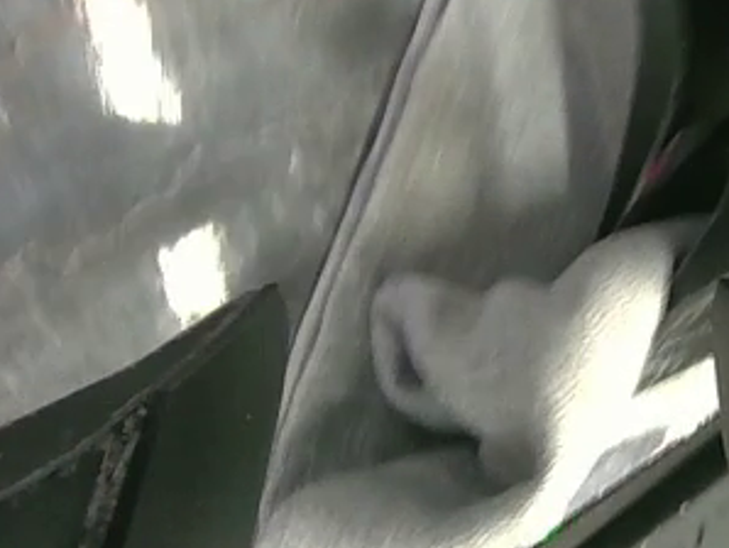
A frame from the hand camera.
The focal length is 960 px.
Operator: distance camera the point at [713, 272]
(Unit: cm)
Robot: 18.6 cm
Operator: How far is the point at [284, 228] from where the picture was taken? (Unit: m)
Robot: 0.195 m
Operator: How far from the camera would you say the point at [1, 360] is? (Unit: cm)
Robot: 17.4 cm
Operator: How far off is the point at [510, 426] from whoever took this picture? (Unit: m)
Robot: 0.188 m
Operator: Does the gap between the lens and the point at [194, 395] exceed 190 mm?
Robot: no
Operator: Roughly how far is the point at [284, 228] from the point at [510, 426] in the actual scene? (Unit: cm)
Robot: 5.9 cm
